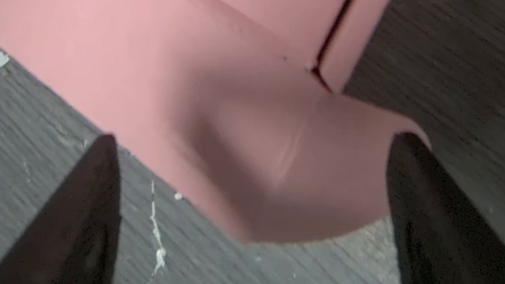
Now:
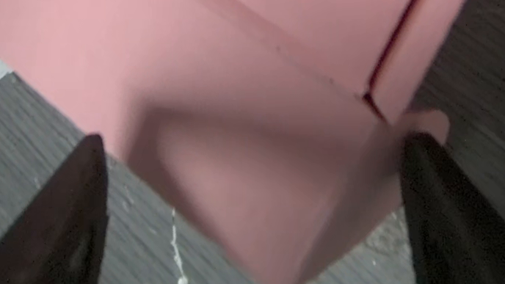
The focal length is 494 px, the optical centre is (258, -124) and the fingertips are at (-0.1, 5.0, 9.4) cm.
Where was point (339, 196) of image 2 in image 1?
[293, 156]
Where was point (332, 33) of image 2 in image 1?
[288, 18]
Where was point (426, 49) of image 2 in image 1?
[364, 28]
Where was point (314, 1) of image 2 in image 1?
out of view
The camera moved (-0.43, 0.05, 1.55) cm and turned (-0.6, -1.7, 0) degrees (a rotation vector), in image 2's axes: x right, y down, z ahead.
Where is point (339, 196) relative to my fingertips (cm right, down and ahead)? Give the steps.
In image 1: (293, 156)
Lens distortion: small
Corrected for the turn = (293, 156) rotated by (0.6, 1.7, 0) degrees = (308, 150)
Parallax in y = 150 - 196 = -46 px
Pixels from centre = 150 - (-124) = 274 px
Depth = (focal length · move down - pixels from centre · move ahead) / parallax = (494 · 0.05 - 274 · 1.55) / (-46) = (24.7 - 424.7) / (-46) = -400 / (-46) = 8.7 cm
Right of the camera ≈ 1.5 cm
Down from the camera ≈ 5.3 cm
Offset = (right, down, depth) - fingertips = (1.5, 5.3, 8.7) - (-0.1, 5.0, 9.4) = (1.6, 0.3, -0.7) cm
Is that point where the fingertips would close? yes
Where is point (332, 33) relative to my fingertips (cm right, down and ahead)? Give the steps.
In image 1: (288, 18)
Lens distortion: small
Corrected for the turn = (288, 18) rotated by (0.6, 1.7, 0) degrees = (303, 13)
Parallax in x = 303 - 332 = -29 px
Pixels from centre = 303 - 258 = 45 px
Depth = (focal length · move right - pixels from centre · move ahead) / parallax = (494 · (-0.43) - 45 · 1.55) / (-29) = (-212.42 - 69.75) / (-29) = -282.17 / (-29) = 9.7 cm
Right of the camera ≈ 1.5 cm
Down from the camera ≈ 2.9 cm
Offset = (right, down, depth) - fingertips = (1.5, 2.9, 9.7) - (-0.1, 5.0, 9.4) = (1.6, -2.1, 0.3) cm
Is that point where the fingertips would close? maybe
